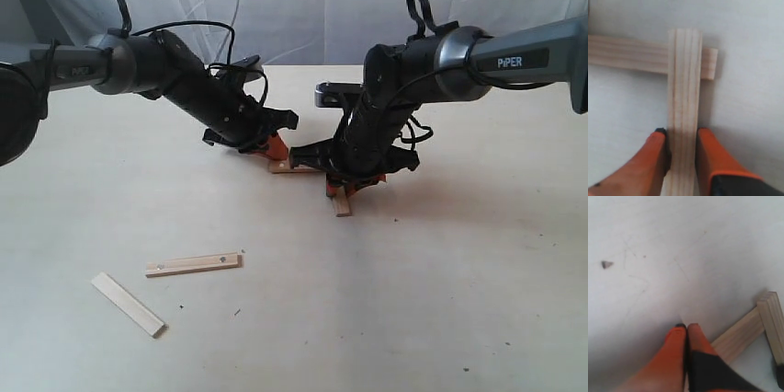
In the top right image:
Input: Is the camera more than 5 cm away from the crosswise stick at (615, 51)?
(a) No
(b) Yes
Output: (b)
Input: How much distance separates the camera from the gripped stick at (684, 81)?
(a) 10.1 cm
(b) 6.8 cm
Output: (a)
Input: Pixel (726, 19) — depth?
(a) 21.9 cm
(b) 2.9 cm
(c) 5.7 cm
(d) 11.2 cm
Output: (d)
Input: How far does the camera sit from pixel (635, 13)?
(a) 11.9 cm
(b) 6.5 cm
Output: (a)
Input: Guess how far pixel (596, 173) is from the lens.
(a) 6.9 cm
(b) 28.3 cm
(c) 14.0 cm
Output: (c)
